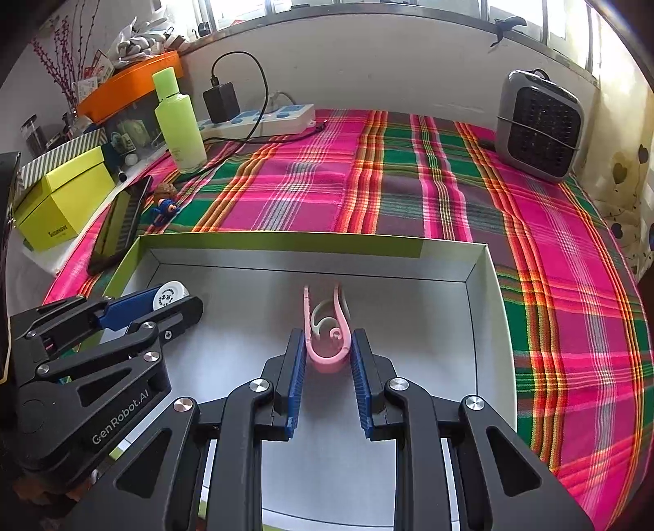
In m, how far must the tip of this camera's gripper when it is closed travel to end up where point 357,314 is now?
0.024

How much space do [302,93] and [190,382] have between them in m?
0.528

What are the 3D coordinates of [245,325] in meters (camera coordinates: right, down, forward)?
(-0.047, 0.030, 0.142)

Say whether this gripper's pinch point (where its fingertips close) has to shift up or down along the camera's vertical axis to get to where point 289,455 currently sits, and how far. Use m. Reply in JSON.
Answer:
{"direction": "down", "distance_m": 0.051}

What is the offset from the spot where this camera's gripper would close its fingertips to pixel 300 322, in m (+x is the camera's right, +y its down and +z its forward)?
(-0.015, -0.009, 0.011)

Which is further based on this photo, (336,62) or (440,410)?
(336,62)

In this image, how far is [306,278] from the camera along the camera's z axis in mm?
157

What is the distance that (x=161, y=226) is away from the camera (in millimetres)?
217

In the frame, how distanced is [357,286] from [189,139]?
11.25 inches

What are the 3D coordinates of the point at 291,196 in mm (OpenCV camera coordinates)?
(-29, -69, 214)

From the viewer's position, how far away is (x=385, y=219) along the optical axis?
0.607ft

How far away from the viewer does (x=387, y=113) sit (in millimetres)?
345

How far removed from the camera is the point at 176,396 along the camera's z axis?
0.117 metres

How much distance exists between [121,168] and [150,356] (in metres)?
0.560

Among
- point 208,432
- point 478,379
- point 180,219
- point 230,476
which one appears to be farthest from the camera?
point 180,219

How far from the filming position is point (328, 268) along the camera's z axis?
15.1cm

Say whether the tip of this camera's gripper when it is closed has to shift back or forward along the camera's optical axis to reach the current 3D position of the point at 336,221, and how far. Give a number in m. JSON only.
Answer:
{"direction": "forward", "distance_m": 0.060}

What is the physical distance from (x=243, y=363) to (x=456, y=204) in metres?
0.201

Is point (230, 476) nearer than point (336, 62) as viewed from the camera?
Yes

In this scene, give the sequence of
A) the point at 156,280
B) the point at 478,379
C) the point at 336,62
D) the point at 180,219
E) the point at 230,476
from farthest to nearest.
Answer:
the point at 336,62
the point at 180,219
the point at 156,280
the point at 478,379
the point at 230,476

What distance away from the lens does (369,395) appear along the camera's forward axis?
0.074m

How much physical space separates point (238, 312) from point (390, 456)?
4.65 inches

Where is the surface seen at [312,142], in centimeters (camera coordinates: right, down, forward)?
(-1.5, -16.7, 28.8)

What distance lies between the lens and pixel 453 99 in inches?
13.80

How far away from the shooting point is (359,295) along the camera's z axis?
0.146m

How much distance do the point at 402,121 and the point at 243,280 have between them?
0.334m

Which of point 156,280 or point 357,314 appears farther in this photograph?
point 156,280
